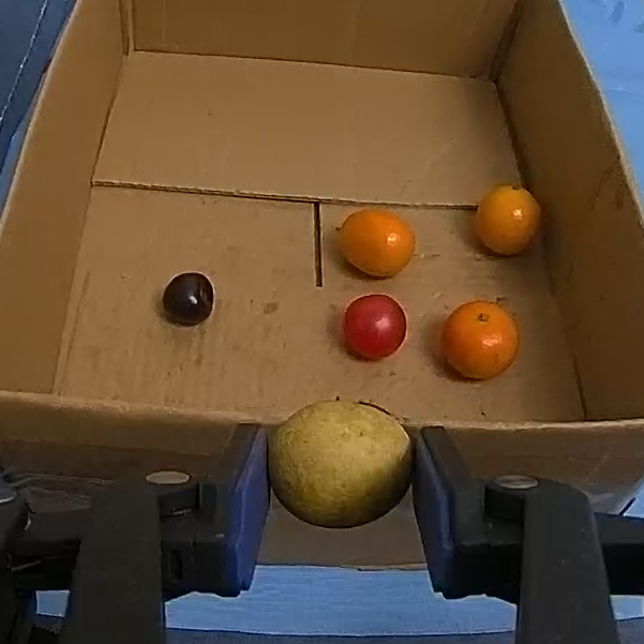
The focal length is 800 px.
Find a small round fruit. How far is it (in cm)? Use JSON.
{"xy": [481, 340], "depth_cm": 38.0}
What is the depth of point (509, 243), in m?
0.442
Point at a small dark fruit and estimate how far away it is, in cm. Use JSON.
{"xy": [190, 296], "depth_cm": 39.0}
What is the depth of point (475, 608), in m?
0.355
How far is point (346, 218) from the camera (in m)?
0.463
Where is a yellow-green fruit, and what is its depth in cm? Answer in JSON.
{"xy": [339, 455], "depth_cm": 13.3}
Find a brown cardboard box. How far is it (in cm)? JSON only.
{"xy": [237, 88], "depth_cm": 52.1}
